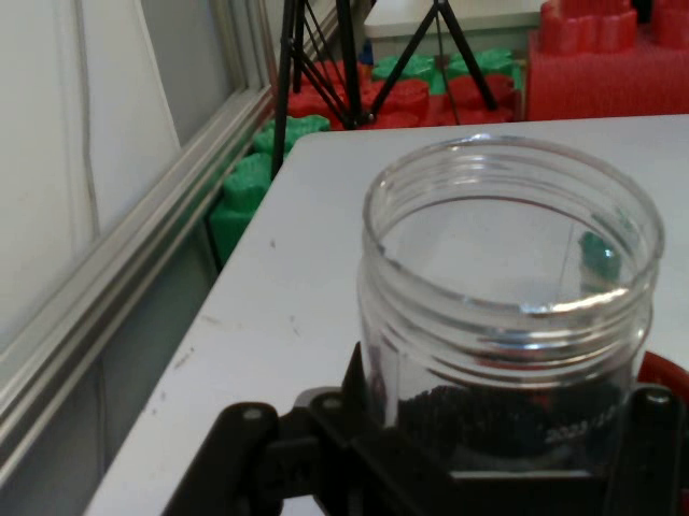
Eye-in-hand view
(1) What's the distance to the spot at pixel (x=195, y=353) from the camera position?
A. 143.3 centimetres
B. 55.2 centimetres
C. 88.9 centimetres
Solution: B. 55.2 centimetres
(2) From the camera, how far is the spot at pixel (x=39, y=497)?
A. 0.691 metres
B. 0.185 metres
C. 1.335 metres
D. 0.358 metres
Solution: A. 0.691 metres
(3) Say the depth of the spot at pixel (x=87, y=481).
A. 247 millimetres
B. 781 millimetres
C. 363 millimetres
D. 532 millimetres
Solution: B. 781 millimetres
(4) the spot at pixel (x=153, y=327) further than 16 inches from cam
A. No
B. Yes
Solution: B. Yes
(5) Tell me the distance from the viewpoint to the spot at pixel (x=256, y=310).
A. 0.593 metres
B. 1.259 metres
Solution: A. 0.593 metres
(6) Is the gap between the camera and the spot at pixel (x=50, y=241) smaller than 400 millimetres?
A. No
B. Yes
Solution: A. No
